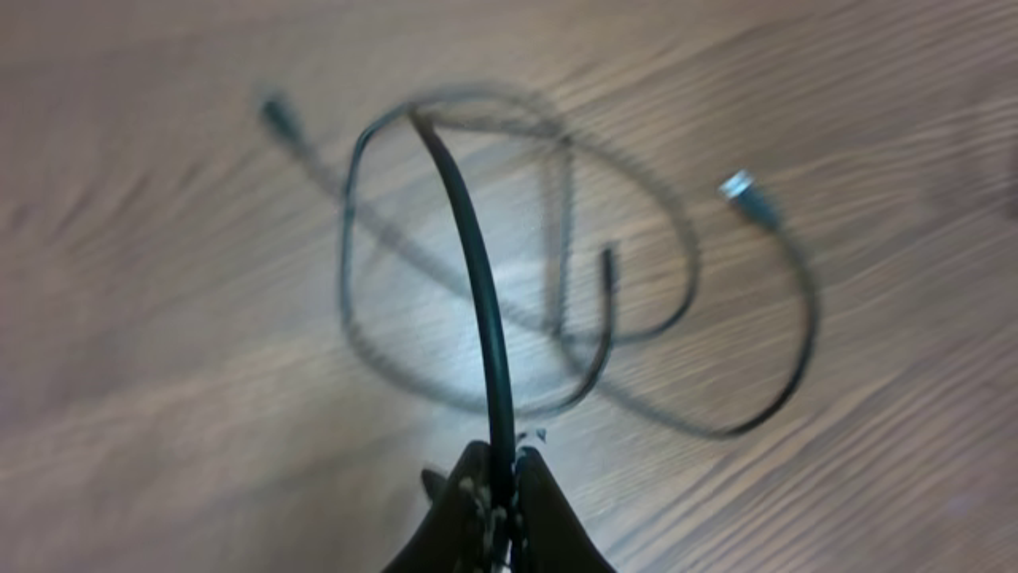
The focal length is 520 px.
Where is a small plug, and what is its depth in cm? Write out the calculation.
Location: (743, 196)
Edges: (731, 178), (768, 230)
Size in pixels = sqrt((768 - 731)^2 + (230 - 178)^2) = 64 px
Physical size ≈ 4.6 cm
Distance from the camera = focal length * physical size / size in pixels = 520 * 4.6 / 64 = 37.4 cm
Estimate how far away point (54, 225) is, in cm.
29.1
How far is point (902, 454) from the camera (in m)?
0.355
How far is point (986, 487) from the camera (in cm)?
36.1
